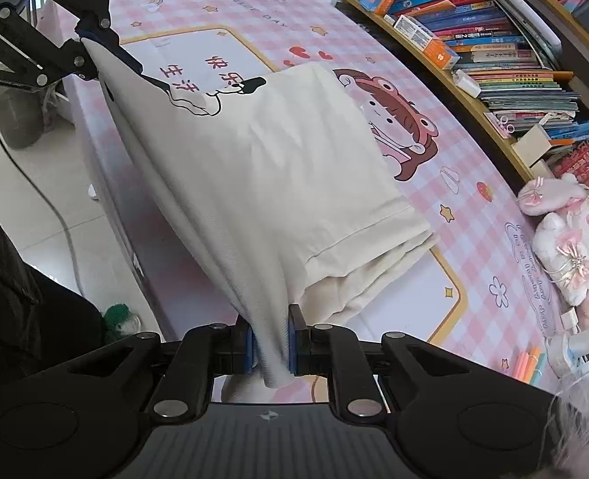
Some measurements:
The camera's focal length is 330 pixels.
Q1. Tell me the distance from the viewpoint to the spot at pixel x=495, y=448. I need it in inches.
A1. 1.6

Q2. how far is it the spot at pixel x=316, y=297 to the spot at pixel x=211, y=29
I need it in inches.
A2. 16.3

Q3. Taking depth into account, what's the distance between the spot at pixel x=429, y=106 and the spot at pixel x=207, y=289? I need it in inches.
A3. 19.8

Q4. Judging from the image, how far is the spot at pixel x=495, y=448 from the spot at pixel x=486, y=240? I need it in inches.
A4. 16.9

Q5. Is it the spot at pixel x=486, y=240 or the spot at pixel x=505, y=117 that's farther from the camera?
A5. spot at pixel x=505, y=117

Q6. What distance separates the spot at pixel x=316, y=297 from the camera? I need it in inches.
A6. 9.5

